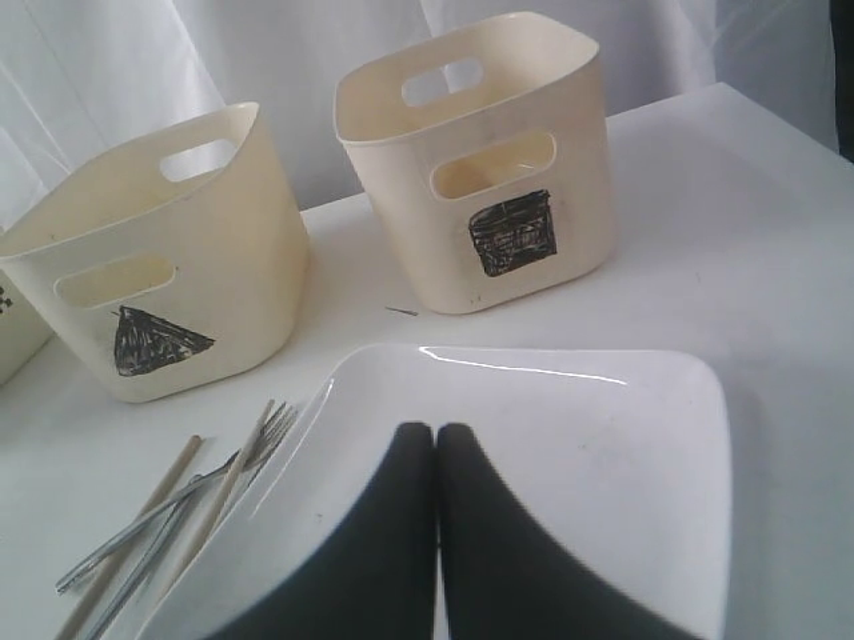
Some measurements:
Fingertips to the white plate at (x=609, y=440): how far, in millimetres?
~198 mm
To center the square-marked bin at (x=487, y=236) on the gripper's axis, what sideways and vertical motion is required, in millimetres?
38 mm right, 28 mm down
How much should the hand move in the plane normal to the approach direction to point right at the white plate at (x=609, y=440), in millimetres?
83 mm right, 93 mm down
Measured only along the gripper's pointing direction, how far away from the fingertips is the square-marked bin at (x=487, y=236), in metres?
~0.265 m
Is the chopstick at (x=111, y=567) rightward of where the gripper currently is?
nope
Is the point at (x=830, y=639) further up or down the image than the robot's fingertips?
down
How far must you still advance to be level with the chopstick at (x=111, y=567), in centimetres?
~16.6 cm
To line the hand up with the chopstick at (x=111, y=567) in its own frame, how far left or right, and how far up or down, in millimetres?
158 mm left, 173 mm down
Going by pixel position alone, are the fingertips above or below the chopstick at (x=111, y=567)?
above
